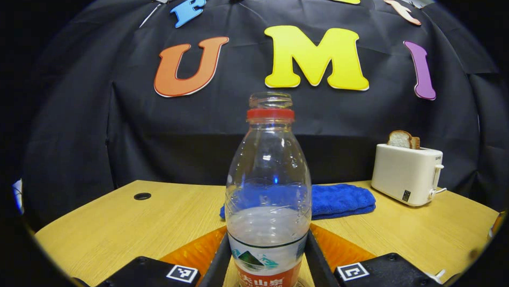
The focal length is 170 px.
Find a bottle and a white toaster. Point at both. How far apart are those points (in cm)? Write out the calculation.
Bottle: pixel (267, 205), depth: about 9.3 cm
White toaster: pixel (408, 167), depth: about 30.8 cm
Offset across the image: about 32.7 cm
Depth offset = 30.8 - 9.3 = 21.5 cm
Distance = sqrt(offset across the image^2 + depth offset^2) = sqrt(32.7^2 + 21.5^2) = 39.1 cm
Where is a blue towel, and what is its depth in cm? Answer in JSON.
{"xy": [341, 199], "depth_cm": 32.0}
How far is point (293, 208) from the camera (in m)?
0.096
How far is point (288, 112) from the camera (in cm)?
10.0
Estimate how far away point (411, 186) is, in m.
0.293
